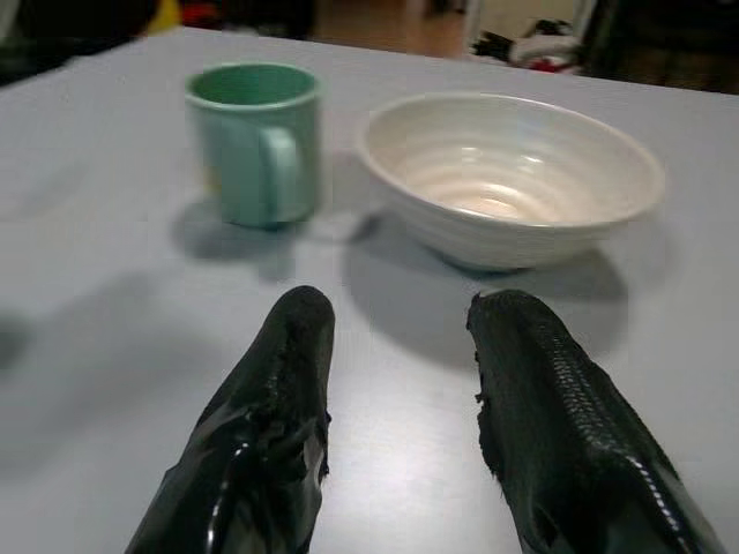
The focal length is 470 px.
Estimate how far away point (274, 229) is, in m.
0.302
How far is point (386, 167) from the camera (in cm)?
29.7
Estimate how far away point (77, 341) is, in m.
0.228
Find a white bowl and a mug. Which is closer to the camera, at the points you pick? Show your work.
White bowl: at (509, 172), depth: about 31.5 cm
Mug: at (252, 140), depth: about 25.4 cm
Compare the depths: 25.4 < 31.5
Answer: mug
